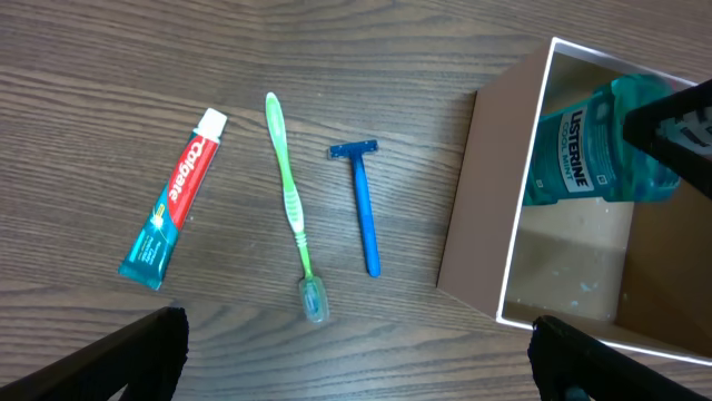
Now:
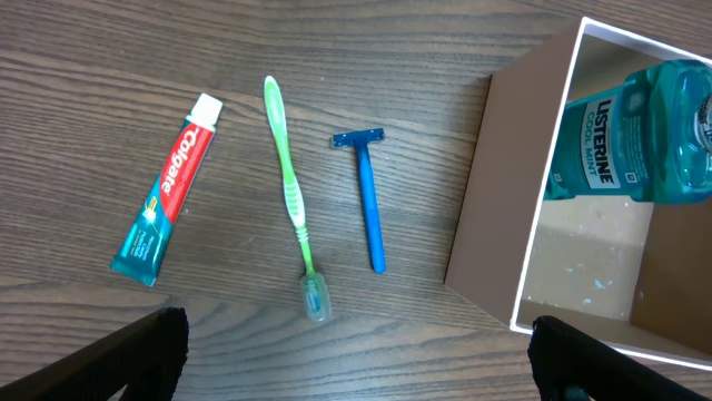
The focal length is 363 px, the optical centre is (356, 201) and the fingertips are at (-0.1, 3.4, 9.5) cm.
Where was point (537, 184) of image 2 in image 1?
[517, 186]
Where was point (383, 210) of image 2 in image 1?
[378, 217]
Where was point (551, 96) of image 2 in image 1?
[526, 108]
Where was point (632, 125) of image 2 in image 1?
[600, 132]
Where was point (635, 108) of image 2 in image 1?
[602, 117]
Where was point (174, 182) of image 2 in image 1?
[180, 190]
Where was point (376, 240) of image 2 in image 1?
[371, 245]
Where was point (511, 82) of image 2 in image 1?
[493, 97]
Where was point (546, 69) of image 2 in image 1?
[523, 84]
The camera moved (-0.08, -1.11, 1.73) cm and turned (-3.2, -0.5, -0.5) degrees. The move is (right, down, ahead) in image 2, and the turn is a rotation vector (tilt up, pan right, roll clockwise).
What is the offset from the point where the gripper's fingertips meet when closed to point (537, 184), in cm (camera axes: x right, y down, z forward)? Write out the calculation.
Match in image 1: (517, 186)
Lens distortion: small
Corrected for the turn = (517, 186) rotated by (3.2, 0.5, 0.5) degrees = (522, 167)
Shift in y = 167 - 184 = -17 px
Pixels from centre = 167 - 201 = -34 px
Depth = (focal length * move down - pixels from centre * move ahead) / shift = (363 * (-1.11) - (-34) * 1.73) / (-17) = (-402.93 - (-58.82)) / (-17) = -344.11 / (-17) = 20.2 cm
Right of the camera = (x - centre x) * depth / focal length = (537 - 356) * 20.2 / 363 = 10.1 cm
Down from the camera = (y - centre y) * depth / focal length = (184 - 201) * 20.2 / 363 = -0.9 cm
From the fingertips = (right, down, depth) - fingertips = (10.1, -0.9, 20.2) - (-0.1, 3.4, 9.5) = (10.2, -4.3, 10.7) cm
If I closed now, would that point be between the fingertips? no
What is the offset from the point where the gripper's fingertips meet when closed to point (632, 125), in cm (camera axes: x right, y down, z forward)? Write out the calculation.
Match in image 1: (600, 132)
Lens distortion: small
Corrected for the turn = (600, 132) rotated by (3.2, 0.5, 0.5) degrees = (608, 112)
Shift in x = 608 - 632 = -24 px
Pixels from centre = 608 - 356 = 252 px
Depth = (focal length * move right - pixels from centre * move ahead) / shift = (363 * (-0.08) - 252 * 1.73) / (-24) = (-29.04 - 435.96) / (-24) = -465 / (-24) = 19.4 cm
Right of the camera ~ 15.0 cm
Down from the camera ~ -4.1 cm
From the fingertips = (right, down, depth) - fingertips = (15.0, -4.1, 19.4) - (-0.1, 3.4, 9.5) = (15.1, -7.5, 9.9) cm
If I closed now, would that point be between the fingertips? no
